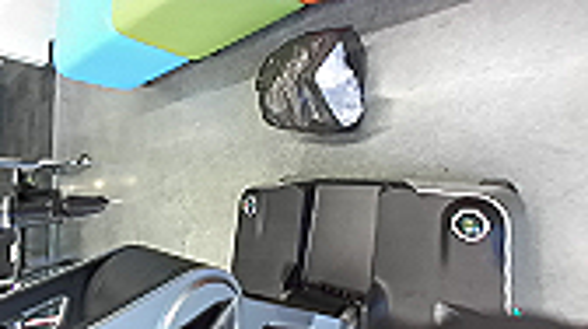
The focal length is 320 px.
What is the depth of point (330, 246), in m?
0.754
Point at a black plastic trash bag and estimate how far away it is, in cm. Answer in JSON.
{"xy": [309, 78], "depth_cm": 86.9}
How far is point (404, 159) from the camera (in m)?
0.907
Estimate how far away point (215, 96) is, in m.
1.442
